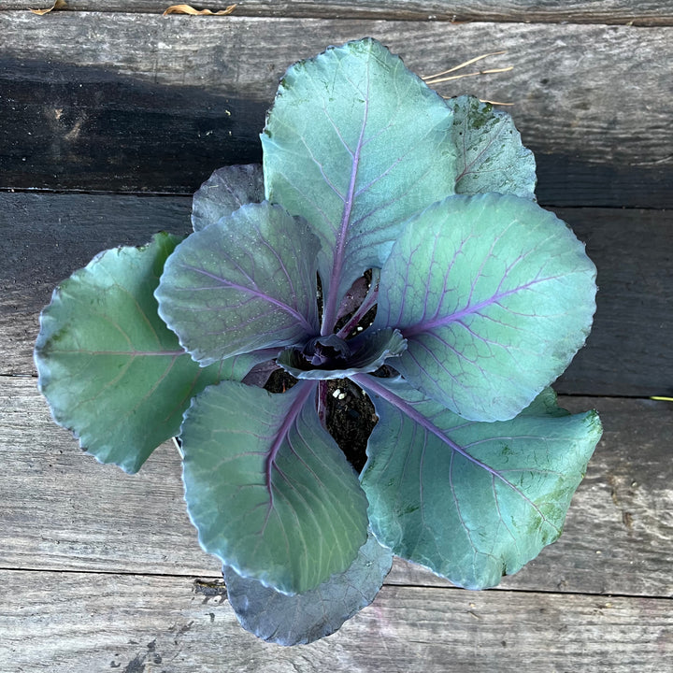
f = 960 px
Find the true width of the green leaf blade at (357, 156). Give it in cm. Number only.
9.4
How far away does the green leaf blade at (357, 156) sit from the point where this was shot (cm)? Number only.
48.3
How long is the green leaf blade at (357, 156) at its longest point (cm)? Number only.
14.5
